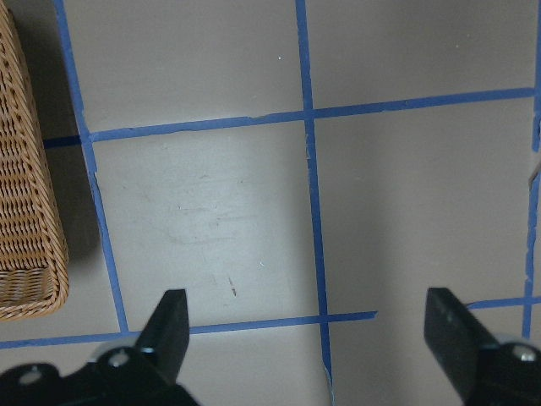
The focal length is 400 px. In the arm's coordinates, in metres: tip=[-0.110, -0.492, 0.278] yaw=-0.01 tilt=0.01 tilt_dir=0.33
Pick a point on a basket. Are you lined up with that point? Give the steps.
Basket: at (32, 241)
Going straight down, the gripper lands at: (291, 185)
Error right in the image ~ -0.280 m
Error up in the image ~ -0.055 m
Image right, in the arm's axes = (cos(yaw), sin(yaw)) = (cos(-0.01), sin(-0.01)) = (1.000, -0.010)
Image up, in the arm's axes = (-sin(yaw), cos(yaw)) = (0.010, 1.000)
Move = error right * image right + error up * image up = -0.280 * (1.000, -0.010) + (-0.055) * (0.010, 1.000) = (-0.281, -0.052) m
New position = tip + move = (-0.110, -0.492) + (-0.281, -0.052) = (-0.391, -0.544) m
Distance to move = sqrt((-0.281)**2 + (-0.052)**2) = 0.286 m
Lined up (within 0.02 m)? 0.286 >= 0.02, so no
